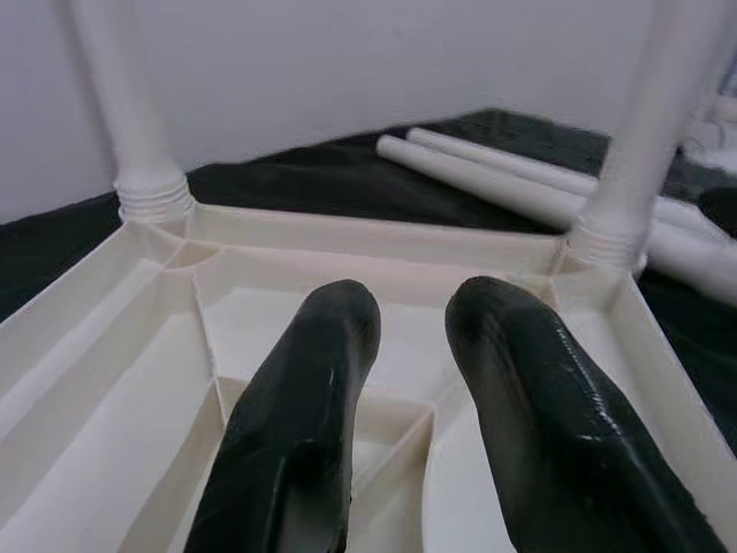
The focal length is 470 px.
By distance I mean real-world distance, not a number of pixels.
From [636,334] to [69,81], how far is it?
411 mm

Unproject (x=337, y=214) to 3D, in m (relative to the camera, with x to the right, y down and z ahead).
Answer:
(-0.029, -0.048, 0.378)

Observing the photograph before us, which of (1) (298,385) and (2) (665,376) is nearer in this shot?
(1) (298,385)

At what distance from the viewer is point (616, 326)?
0.27 m

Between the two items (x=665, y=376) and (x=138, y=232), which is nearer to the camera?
(x=665, y=376)

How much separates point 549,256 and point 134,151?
0.909 ft

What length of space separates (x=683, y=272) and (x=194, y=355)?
31.6cm

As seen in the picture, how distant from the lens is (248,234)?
0.33 m

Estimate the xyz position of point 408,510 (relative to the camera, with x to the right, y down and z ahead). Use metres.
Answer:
(0.013, 0.089, 0.175)

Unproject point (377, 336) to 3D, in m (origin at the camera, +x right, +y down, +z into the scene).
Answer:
(0.001, 0.013, 0.098)

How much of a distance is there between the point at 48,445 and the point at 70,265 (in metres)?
0.15

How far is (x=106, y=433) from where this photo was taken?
206 millimetres

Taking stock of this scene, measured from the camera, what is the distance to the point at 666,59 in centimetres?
22.2

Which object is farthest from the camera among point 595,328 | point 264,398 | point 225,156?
point 225,156

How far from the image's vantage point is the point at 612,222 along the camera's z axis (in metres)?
0.27

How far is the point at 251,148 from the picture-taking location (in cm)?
47.7

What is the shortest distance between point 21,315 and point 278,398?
0.818 ft

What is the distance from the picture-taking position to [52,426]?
0.21 m

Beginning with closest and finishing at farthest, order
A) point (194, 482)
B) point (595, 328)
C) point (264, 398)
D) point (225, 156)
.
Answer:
1. point (264, 398)
2. point (194, 482)
3. point (595, 328)
4. point (225, 156)

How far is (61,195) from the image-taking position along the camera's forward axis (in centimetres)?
36.6

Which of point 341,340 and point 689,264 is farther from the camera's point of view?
point 689,264

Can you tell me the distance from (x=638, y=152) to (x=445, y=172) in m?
0.20

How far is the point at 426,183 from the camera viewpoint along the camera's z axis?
0.45 m
